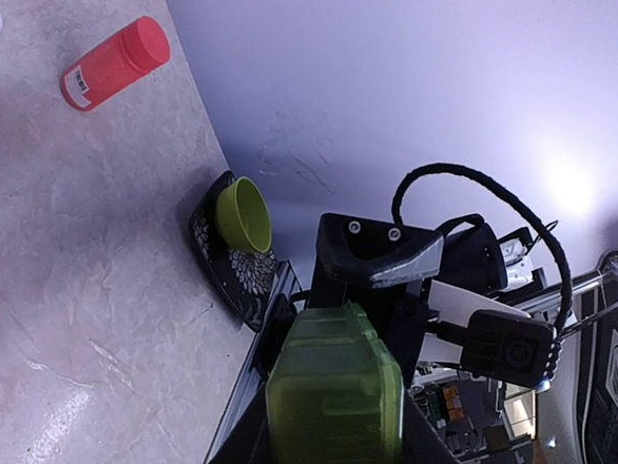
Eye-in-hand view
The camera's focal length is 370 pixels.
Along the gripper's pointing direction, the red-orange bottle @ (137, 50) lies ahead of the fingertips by 9.5 inches.
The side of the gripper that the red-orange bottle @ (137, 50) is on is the left.
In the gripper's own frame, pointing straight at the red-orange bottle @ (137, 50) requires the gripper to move up.
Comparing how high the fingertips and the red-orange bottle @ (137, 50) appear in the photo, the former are lower.
